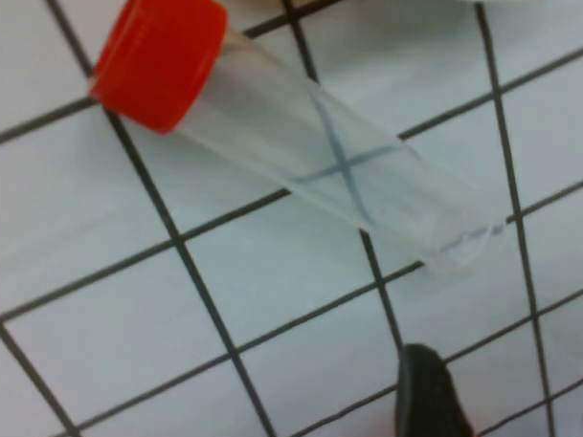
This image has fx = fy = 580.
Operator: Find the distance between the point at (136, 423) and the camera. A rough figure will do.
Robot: Roughly 20 centimetres.
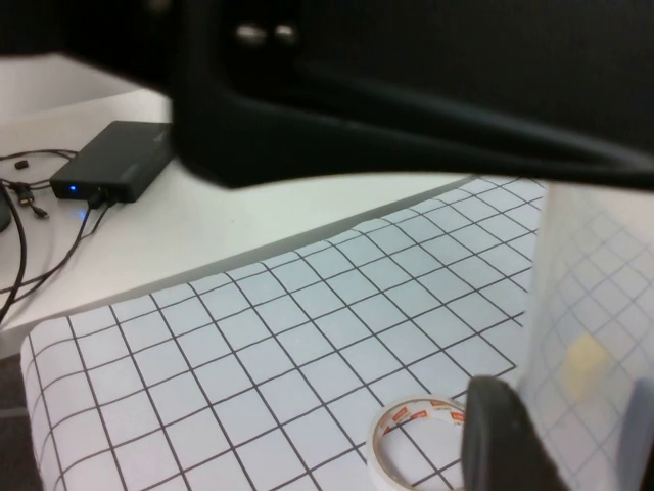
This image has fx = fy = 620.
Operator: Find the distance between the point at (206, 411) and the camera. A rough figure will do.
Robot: Roughly 50 centimetres.
